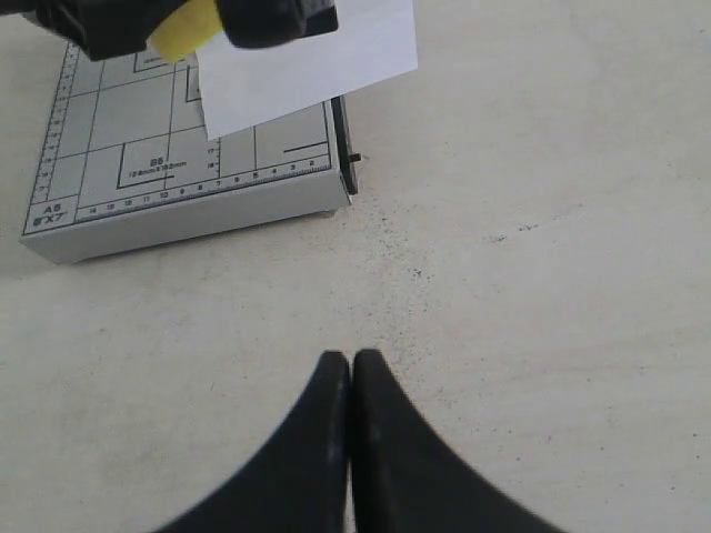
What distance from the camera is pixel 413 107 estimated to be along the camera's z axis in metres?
0.335

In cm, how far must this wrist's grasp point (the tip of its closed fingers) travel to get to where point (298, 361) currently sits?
15.4

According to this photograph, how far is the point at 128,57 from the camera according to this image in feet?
1.171

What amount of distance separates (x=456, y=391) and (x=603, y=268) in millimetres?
91

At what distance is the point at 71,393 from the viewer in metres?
0.288

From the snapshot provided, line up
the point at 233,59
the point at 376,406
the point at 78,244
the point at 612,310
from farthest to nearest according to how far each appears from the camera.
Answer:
the point at 233,59 > the point at 78,244 > the point at 612,310 > the point at 376,406

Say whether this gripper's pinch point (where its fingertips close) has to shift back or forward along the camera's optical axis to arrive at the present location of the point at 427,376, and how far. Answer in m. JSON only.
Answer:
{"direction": "forward", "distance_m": 0.132}

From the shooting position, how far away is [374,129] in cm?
33.3

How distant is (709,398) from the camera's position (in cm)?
22.3

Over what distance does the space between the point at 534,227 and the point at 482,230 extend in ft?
0.084

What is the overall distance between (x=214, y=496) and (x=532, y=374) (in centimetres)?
20.2

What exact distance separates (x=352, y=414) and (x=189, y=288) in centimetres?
22.6

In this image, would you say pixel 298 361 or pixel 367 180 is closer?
pixel 298 361

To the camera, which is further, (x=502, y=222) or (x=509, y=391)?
(x=502, y=222)

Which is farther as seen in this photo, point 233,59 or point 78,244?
point 233,59

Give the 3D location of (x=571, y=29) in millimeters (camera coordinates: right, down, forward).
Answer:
(133, -131, 338)

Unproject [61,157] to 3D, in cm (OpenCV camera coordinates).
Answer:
(-17.0, -5.0, 32.2)

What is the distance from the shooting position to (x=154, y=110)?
32.6 cm

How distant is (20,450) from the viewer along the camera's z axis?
10.95 inches

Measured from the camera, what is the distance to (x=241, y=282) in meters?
0.299

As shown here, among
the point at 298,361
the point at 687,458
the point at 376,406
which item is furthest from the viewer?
the point at 298,361

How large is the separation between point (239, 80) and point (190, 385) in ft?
0.568

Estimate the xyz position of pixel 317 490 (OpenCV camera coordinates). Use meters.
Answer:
(-0.004, 0.030, 0.068)

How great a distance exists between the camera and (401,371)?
0.839 ft

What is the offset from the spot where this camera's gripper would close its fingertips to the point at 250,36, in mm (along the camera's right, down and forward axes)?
(-22, -78, 3)

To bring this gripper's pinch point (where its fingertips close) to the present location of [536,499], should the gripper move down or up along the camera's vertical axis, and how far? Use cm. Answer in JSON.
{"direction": "down", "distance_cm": 6.9}
